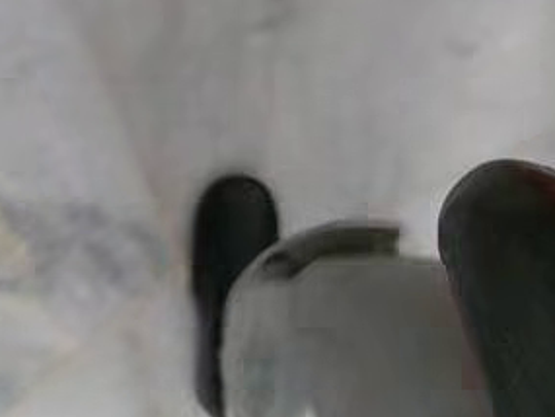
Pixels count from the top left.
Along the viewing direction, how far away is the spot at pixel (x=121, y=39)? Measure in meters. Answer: ~0.598 meters
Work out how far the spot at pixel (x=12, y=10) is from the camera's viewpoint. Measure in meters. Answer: ~0.577 meters
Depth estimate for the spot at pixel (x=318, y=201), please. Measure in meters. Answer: ~0.646 meters
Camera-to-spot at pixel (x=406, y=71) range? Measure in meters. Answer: ~0.655 meters
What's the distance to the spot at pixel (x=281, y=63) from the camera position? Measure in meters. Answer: ~0.630 meters
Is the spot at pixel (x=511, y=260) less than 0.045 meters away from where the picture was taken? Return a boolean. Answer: False
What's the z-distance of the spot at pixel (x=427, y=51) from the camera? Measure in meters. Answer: ~0.658 meters
